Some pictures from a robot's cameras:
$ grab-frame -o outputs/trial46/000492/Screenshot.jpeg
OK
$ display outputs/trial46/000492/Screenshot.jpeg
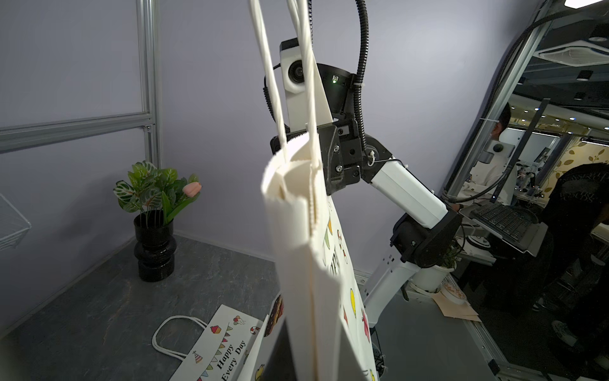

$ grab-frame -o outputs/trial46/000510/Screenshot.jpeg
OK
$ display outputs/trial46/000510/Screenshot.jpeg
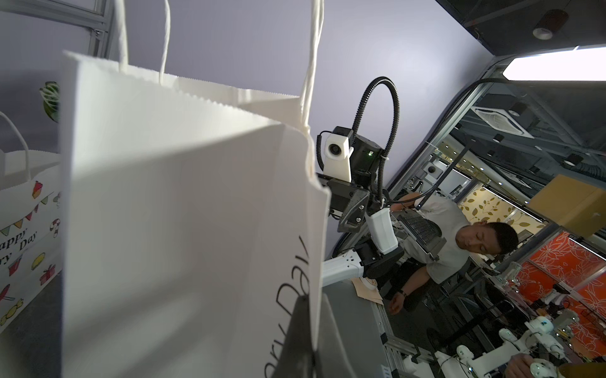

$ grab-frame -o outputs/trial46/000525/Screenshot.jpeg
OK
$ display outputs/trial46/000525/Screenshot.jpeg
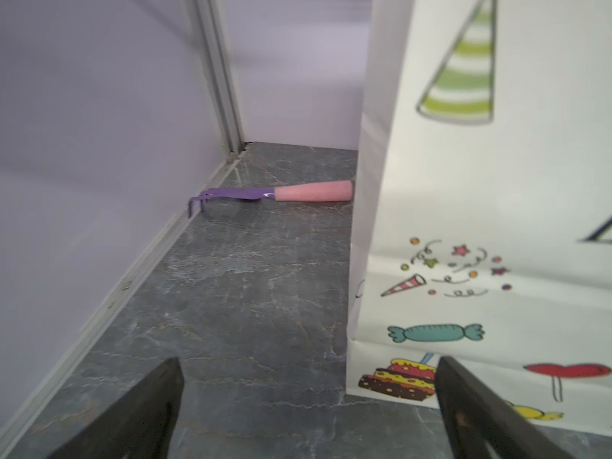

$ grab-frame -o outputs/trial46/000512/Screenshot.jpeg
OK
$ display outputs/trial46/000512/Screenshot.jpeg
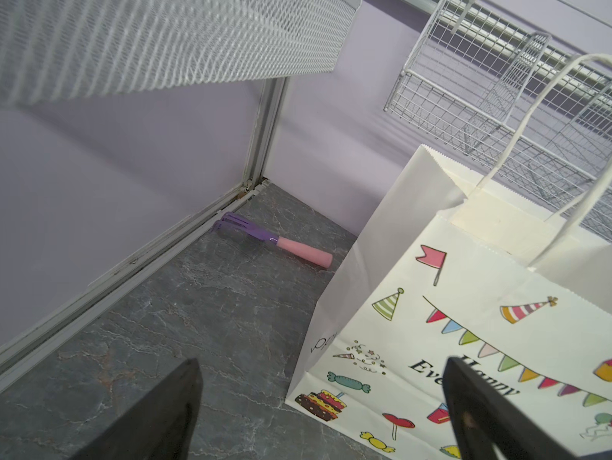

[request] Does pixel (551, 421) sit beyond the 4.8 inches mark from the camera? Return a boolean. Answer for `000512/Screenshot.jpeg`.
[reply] true
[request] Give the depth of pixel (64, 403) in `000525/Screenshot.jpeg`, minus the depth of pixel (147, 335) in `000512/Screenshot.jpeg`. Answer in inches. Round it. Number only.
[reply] -4
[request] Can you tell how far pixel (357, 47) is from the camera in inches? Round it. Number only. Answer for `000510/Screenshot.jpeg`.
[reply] 25
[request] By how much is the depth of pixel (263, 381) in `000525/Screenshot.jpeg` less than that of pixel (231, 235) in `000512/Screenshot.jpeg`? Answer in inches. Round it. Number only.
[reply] 10
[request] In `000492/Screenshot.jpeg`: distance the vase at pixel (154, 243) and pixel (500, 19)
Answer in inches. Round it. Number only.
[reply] 42
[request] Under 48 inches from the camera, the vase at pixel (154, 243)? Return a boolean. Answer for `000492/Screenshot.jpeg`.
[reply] true
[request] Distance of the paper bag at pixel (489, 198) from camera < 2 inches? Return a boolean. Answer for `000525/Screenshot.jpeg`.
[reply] false
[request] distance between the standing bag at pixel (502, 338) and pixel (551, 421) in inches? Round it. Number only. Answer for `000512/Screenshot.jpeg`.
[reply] 3
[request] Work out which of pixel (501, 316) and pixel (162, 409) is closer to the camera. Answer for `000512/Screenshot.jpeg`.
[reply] pixel (162, 409)
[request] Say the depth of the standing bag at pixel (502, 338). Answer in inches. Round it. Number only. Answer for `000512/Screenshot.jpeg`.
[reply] 7
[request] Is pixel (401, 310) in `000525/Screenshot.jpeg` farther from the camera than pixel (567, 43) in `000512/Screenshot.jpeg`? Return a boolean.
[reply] false
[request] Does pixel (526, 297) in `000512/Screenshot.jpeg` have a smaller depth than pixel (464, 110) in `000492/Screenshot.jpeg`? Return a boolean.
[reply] true
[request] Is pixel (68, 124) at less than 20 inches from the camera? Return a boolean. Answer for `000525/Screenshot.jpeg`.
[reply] true
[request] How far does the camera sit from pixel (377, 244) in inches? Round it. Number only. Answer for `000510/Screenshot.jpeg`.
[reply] 22
